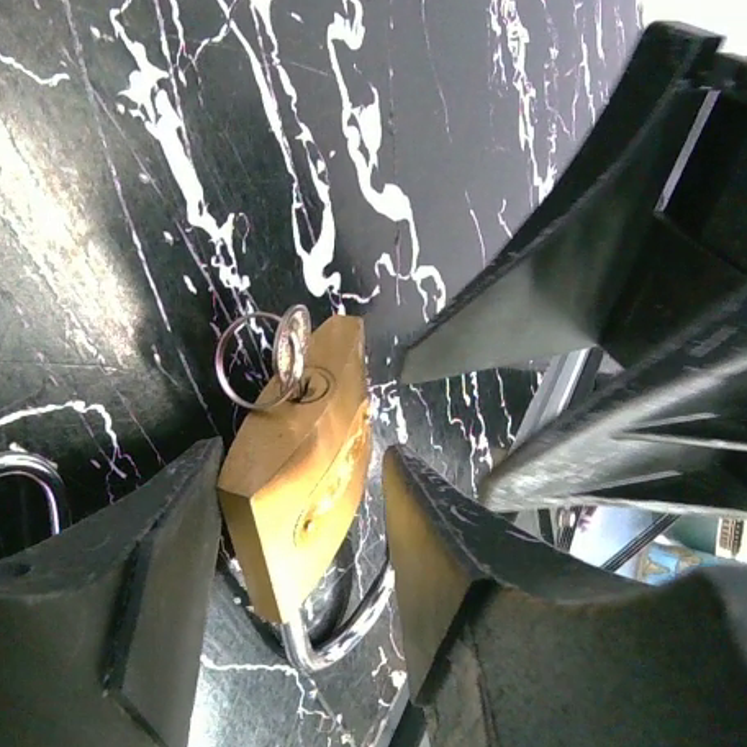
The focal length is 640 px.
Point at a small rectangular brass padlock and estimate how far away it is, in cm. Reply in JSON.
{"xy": [292, 484], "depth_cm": 14.2}
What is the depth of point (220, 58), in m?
0.147
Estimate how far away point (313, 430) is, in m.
0.145
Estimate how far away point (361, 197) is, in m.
0.200
